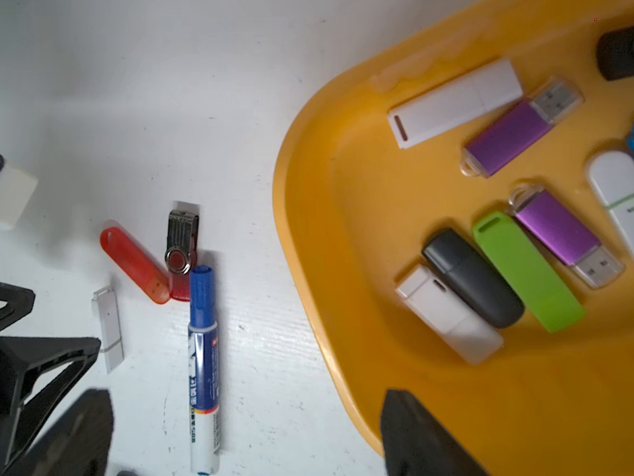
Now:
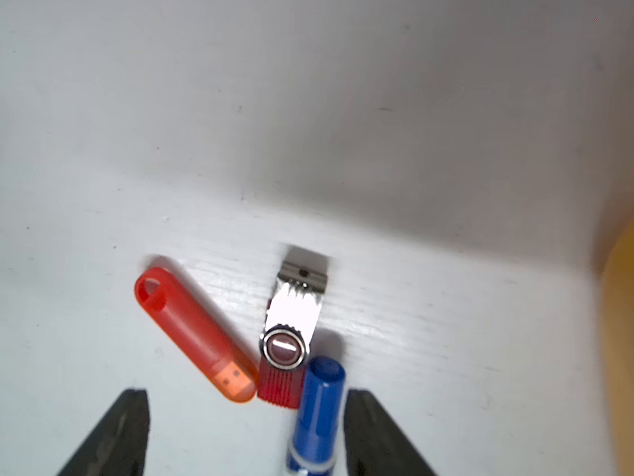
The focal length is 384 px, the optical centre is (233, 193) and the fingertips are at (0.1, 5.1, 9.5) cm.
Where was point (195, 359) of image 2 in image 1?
[135, 280]
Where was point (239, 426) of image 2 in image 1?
[168, 327]
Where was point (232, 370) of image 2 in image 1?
[155, 283]
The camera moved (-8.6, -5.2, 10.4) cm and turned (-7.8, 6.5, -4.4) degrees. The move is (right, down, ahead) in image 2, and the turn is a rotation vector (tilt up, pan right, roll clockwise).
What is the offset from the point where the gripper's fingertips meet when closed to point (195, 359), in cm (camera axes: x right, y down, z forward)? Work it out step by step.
Match in image 1: (135, 280)
Lens distortion: small
Without the rotation = (135, 280) rotated by (7.8, -6.5, 4.4) degrees = (85, 219)
Parallax in y = 219 - 359 = -140 px
Pixels from centre = 219 - 193 = 26 px
Depth = (focal length * move down - pixels from centre * move ahead) / parallax = (384 * (-5.2) - 26 * 10.4) / (-140) = (-1996.8 - 270.4) / (-140) = -2267.2 / (-140) = 16.2 cm
Right of the camera ≈ -1.6 cm
Down from the camera ≈ 6.5 cm
From the fingertips = (right, down, depth) - fingertips = (-1.6, 6.5, 16.2) - (0.1, 5.1, 9.5) = (-1.7, 1.4, 6.7) cm
If I closed now, would that point be between the fingertips? no
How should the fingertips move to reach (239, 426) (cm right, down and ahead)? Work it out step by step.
Match in image 1: (168, 327)
Lens distortion: small
Without the rotation = (168, 327) rotated by (7.8, -6.5, 4.4) degrees = (117, 267)
Parallax in y = 267 - 426 = -159 px
Pixels from centre = 267 - 193 = 74 px
Depth = (focal length * move down - pixels from centre * move ahead) / parallax = (384 * (-5.2) - 74 * 10.4) / (-159) = (-1996.8 - 769.6) / (-159) = -2766.4 / (-159) = 17.4 cm
Right of the camera ≈ 0.2 cm
Down from the camera ≈ 9.8 cm
From the fingertips = (right, down, depth) - fingertips = (0.2, 9.8, 17.4) - (0.1, 5.1, 9.5) = (0.1, 4.7, 7.9) cm
If I closed now, would that point be between the fingertips? no
